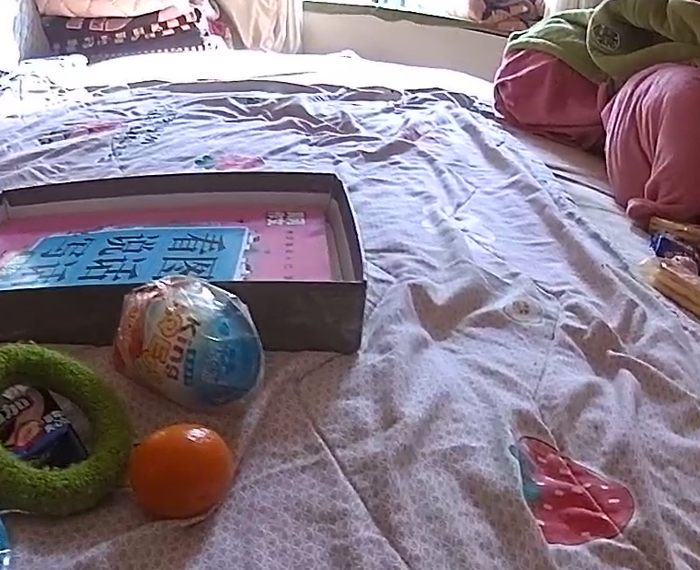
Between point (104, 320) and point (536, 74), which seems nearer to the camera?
point (104, 320)

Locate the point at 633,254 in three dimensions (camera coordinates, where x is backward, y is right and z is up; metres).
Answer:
(-0.537, 0.295, 0.049)

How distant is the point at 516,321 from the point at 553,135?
0.750 m

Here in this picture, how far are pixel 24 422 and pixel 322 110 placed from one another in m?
0.730

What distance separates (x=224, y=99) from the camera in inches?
34.24

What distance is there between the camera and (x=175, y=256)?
37.8 centimetres

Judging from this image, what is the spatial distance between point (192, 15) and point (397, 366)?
2029 mm

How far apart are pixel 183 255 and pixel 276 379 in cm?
15.7

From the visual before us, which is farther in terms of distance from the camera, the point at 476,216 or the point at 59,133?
the point at 59,133

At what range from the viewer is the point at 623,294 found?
385mm

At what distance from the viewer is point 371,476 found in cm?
21.1

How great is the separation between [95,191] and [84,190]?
0.035 ft

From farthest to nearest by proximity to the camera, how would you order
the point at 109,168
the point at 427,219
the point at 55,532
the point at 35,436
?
the point at 109,168 > the point at 427,219 > the point at 35,436 > the point at 55,532

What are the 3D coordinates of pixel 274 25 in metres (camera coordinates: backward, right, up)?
(-2.587, -0.287, 1.302)

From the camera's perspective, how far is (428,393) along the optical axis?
26.0 centimetres

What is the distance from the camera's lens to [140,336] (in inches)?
8.89

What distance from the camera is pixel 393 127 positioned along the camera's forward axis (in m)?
0.811

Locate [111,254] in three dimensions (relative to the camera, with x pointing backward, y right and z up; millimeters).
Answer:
(-379, -166, 27)

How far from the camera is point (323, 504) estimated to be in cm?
20.1

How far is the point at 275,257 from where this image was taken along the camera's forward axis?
38.2 cm

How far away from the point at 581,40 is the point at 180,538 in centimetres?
112.5

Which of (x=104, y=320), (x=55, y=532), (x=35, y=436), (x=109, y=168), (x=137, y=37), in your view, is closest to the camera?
(x=55, y=532)

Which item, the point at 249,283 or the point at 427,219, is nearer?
the point at 249,283
